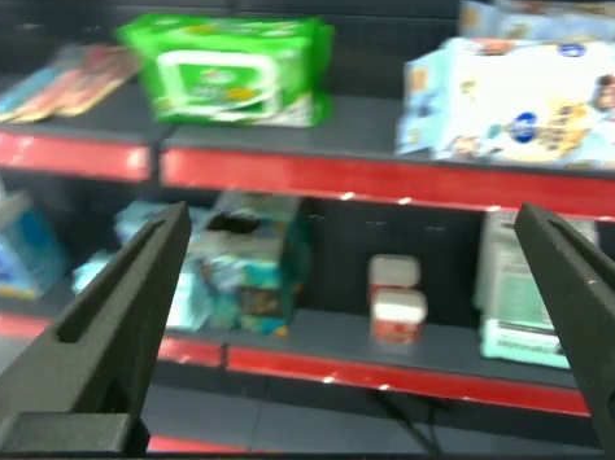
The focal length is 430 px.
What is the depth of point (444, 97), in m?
0.391
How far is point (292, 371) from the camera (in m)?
0.693
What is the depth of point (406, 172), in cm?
42.7
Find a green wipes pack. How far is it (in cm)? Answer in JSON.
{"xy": [234, 69], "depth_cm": 42.4}
